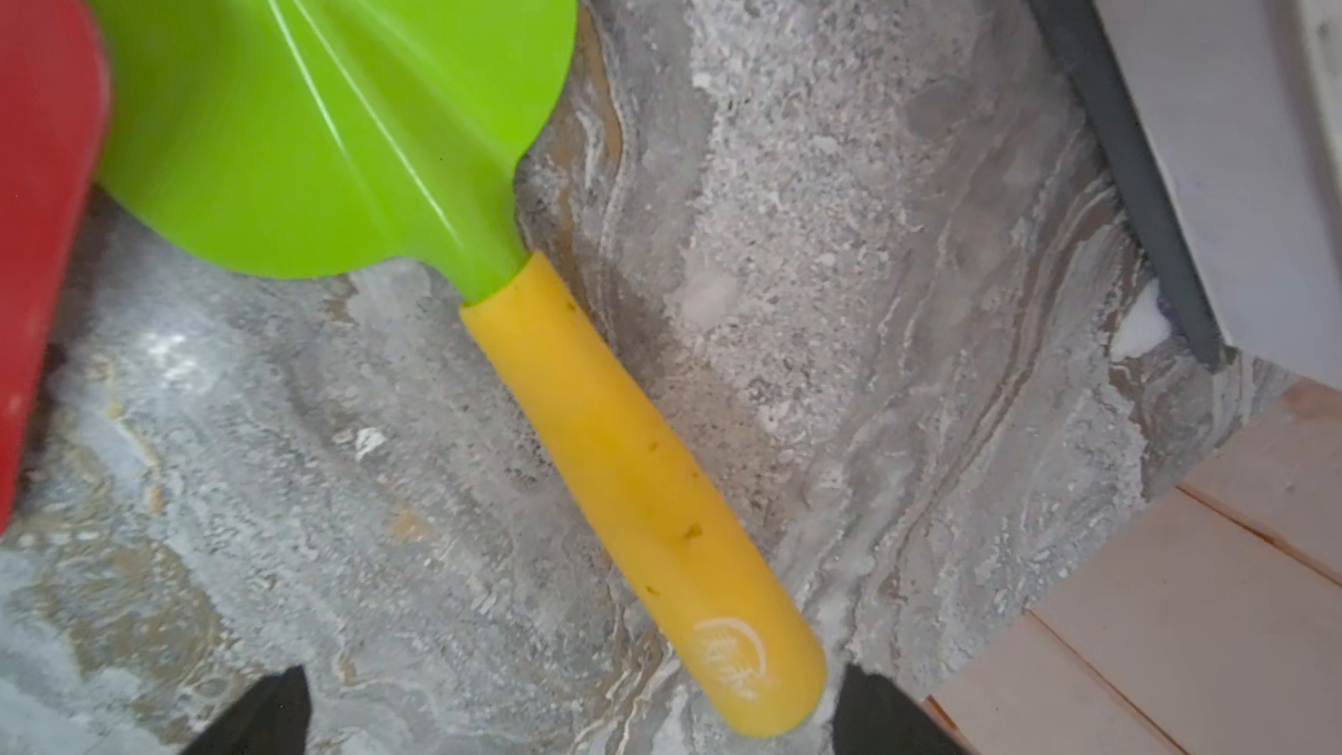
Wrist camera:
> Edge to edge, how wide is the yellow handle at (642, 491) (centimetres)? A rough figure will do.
2 centimeters.
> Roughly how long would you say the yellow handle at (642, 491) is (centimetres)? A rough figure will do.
10 centimeters.
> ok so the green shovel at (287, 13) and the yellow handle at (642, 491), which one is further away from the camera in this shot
The yellow handle.
